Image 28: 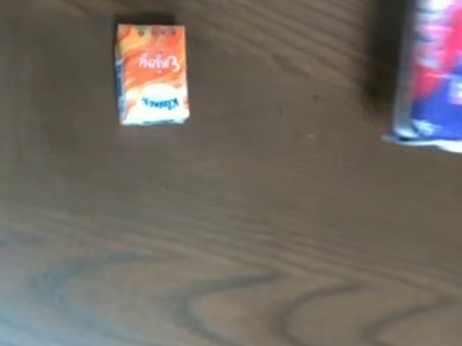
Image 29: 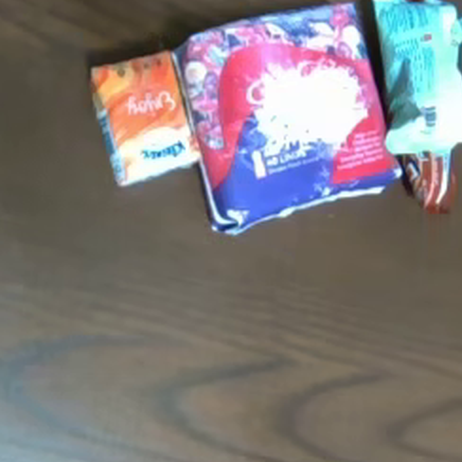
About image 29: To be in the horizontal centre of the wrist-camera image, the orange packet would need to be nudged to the right.
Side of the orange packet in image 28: left.
